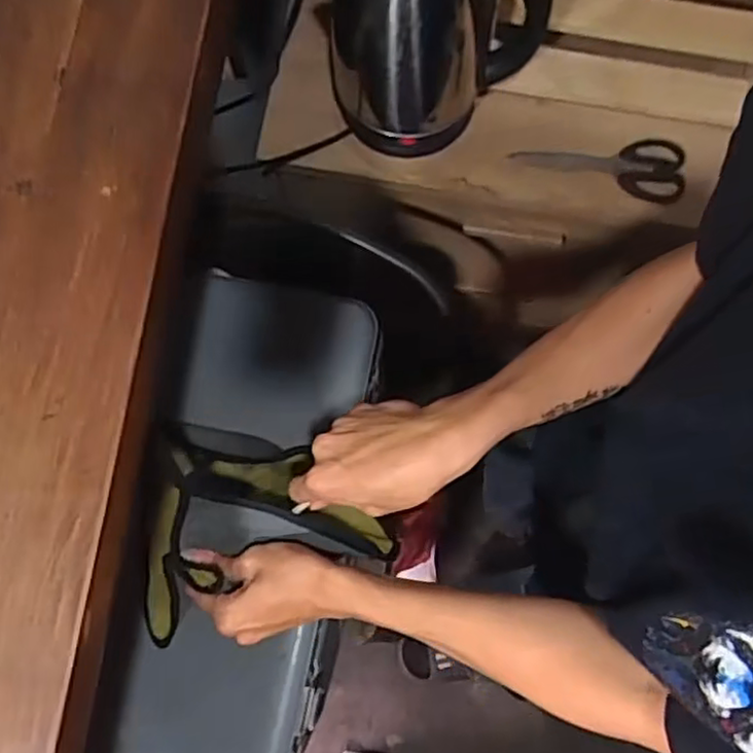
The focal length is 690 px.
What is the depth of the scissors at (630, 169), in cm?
76.3
